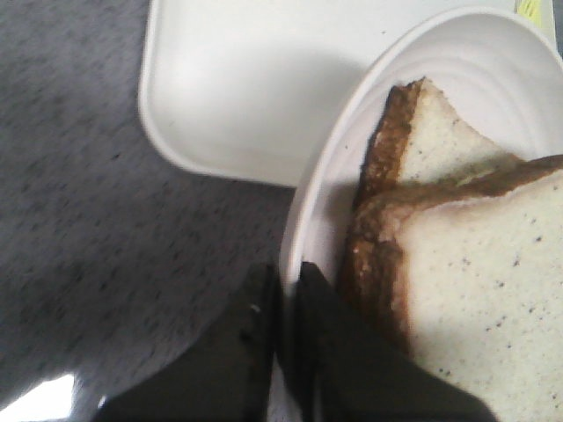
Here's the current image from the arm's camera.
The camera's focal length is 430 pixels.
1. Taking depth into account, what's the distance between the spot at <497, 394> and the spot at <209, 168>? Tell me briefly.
About 6.2 inches, straight-line.
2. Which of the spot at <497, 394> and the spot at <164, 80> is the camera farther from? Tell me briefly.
Looks like the spot at <164, 80>.
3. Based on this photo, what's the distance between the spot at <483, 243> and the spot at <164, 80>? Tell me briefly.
Approximately 6.6 inches.
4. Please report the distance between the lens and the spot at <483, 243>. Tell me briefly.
It's 5.1 inches away.
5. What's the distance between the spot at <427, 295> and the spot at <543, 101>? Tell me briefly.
Around 4.8 inches.
